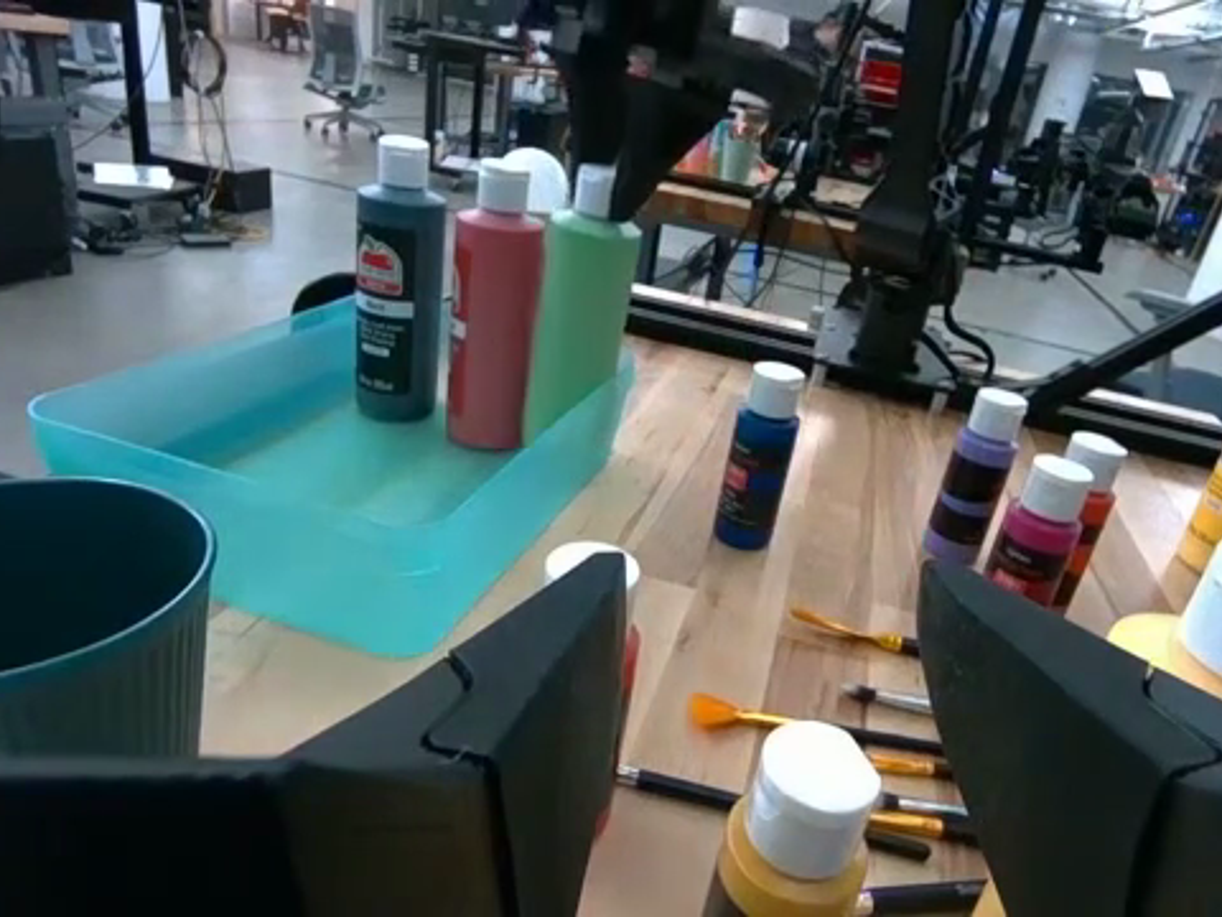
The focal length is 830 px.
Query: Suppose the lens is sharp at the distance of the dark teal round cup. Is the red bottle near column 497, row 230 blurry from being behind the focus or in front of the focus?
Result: Behind the focus.
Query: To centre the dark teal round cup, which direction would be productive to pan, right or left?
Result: Left.
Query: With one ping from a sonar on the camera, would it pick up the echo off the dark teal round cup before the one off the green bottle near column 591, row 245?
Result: Yes.
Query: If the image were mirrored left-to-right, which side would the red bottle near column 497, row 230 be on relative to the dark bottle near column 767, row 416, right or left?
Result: Right.
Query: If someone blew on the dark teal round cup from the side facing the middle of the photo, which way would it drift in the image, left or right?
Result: Left.
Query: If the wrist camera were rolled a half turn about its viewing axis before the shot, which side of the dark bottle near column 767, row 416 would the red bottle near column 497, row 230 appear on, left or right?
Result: Right.
